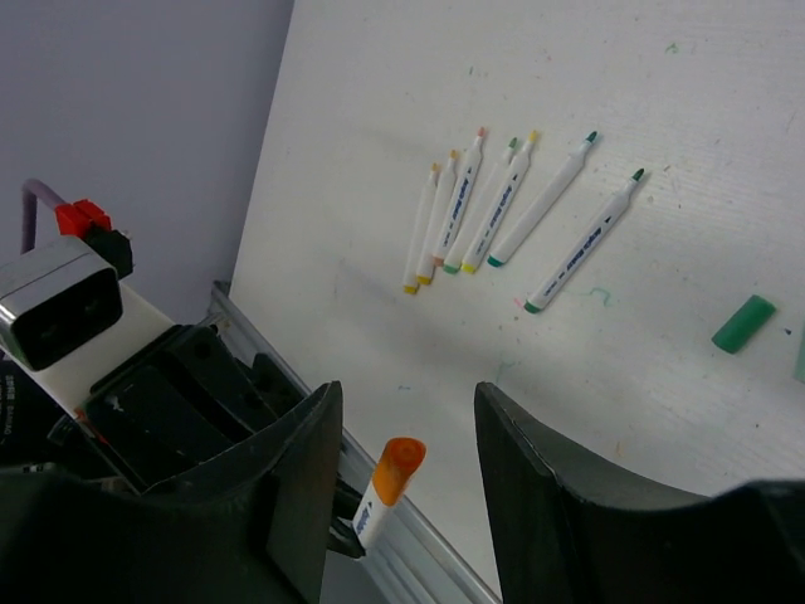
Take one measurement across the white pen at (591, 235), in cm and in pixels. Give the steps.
Physical size ≈ 10.9 cm
Endpoints: (529, 311), (643, 173)
Apparent size = sqrt((643 - 529)^2 + (311 - 173)^2) = 179 px
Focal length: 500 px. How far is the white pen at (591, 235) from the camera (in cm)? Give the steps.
Depth = focal length * physical size / apparent size = 500 * 10.9 / 179 = 30.4 cm
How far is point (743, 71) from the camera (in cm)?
25.5
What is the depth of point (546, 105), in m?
0.343
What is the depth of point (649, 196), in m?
0.288
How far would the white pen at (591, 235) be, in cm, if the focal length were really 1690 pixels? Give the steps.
Depth = focal length * physical size / apparent size = 1690 * 10.9 / 179 = 102.9 cm
